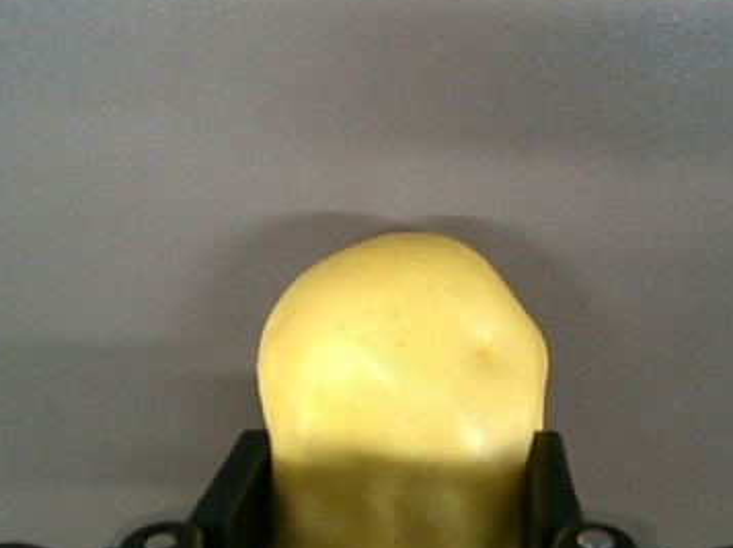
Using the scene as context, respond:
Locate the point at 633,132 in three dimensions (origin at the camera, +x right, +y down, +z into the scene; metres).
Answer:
(0.055, -0.029, 0.158)

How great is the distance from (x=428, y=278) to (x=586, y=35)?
58 millimetres

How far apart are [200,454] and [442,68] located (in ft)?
0.33

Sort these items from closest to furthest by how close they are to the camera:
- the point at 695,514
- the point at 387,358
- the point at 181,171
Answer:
the point at 387,358
the point at 181,171
the point at 695,514

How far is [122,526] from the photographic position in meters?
0.19

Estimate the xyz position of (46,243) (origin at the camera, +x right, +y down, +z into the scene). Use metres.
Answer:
(-0.065, -0.007, 0.170)

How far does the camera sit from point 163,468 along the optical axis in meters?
0.19

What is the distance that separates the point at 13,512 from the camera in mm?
191

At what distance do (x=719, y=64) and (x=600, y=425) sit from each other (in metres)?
0.08

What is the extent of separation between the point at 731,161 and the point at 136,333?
0.13m

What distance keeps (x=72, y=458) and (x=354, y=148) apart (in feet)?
0.31

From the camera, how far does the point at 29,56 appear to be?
15.7 centimetres

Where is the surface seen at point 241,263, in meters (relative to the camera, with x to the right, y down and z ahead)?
(-0.026, -0.002, 0.170)

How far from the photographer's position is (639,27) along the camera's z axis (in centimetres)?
15.1

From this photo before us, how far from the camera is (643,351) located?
0.572 ft

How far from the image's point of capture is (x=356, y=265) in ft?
0.50

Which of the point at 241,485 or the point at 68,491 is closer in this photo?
the point at 241,485

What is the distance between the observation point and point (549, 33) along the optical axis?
0.15 metres

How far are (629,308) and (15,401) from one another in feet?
0.44

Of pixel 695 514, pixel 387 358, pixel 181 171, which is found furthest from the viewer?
pixel 695 514

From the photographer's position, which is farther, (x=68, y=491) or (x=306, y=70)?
(x=68, y=491)

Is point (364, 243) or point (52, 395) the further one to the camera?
point (52, 395)

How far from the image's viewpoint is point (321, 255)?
0.17 m
